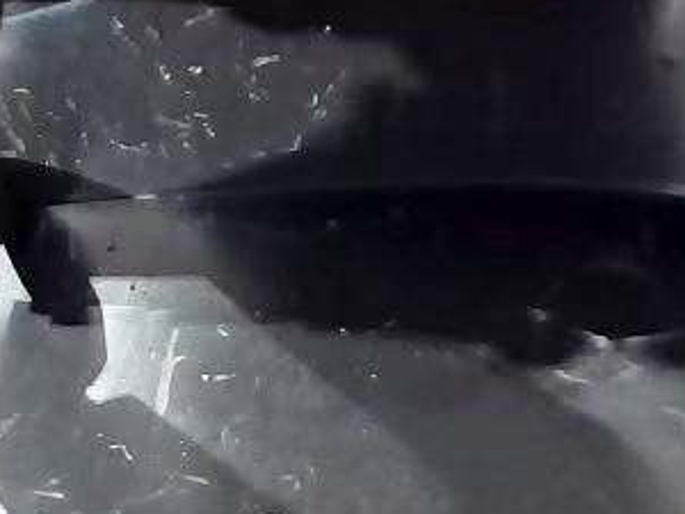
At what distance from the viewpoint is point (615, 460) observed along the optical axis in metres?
0.111

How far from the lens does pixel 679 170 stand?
0.405ft

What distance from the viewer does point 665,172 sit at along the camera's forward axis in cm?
12.3

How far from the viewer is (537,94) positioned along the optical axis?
0.118 m

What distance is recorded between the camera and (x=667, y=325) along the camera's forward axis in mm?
122

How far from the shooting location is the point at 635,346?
0.400ft

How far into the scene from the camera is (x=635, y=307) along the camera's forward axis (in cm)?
12.4

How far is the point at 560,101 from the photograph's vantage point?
0.118 meters

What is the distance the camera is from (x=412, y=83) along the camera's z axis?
120 millimetres
